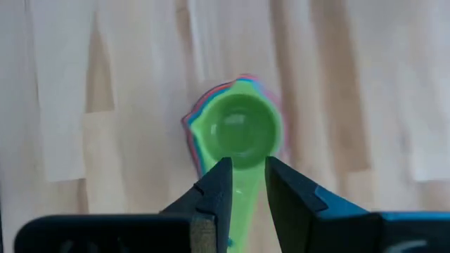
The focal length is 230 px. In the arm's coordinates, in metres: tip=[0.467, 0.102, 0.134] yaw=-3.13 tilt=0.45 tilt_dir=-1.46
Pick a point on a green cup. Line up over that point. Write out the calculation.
Green cup: pixel (236, 128)
Going straight down, the gripper lands at: (246, 158)
Gap right in the image ≈ -0.009 m
Gap up in the image ≈ 0.024 m
Image right, in the arm's axes = (cos(yaw), sin(yaw)) = (cos(-3.13), sin(-3.13)) = (-1.000, -0.012)
Image up, in the arm's axes = (-sin(yaw), cos(yaw)) = (0.012, -1.000)
Move = gap right * image right + gap up * image up = -0.009 * (-1.000, -0.012) + 0.024 * (0.012, -1.000) = (0.009, -0.024) m
Goal = tip + move = (0.467, 0.102) + (0.009, -0.024) = (0.476, 0.078) m
Distance to move = sqrt(0.009^2 + (-0.024)^2) = 0.026 m
Already lined up (within 0.02 m)? 0.026 >= 0.02, so no
